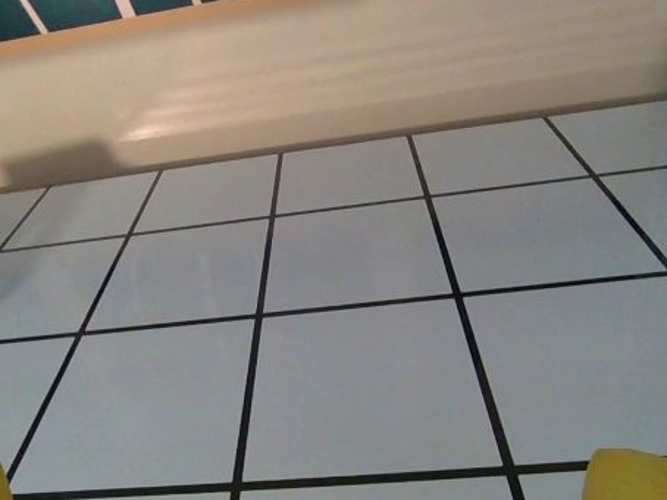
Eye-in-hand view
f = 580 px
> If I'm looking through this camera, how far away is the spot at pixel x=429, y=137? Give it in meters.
roughly 0.448 meters
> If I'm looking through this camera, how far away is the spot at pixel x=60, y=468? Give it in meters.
roughly 0.229 meters
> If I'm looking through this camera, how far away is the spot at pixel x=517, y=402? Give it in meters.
roughly 0.233 meters
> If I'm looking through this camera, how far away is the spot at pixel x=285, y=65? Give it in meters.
roughly 0.465 meters
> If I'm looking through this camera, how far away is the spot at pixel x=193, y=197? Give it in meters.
roughly 0.417 meters
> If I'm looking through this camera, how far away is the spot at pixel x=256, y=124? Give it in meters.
roughly 0.489 meters
